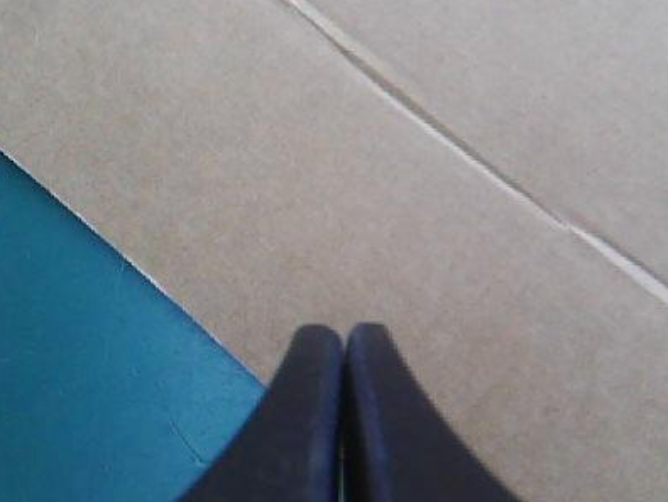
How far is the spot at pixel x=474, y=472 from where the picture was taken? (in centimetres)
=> 8.5
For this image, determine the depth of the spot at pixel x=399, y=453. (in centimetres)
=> 8.6
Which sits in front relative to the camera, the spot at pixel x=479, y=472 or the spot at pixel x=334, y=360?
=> spot at pixel x=479, y=472
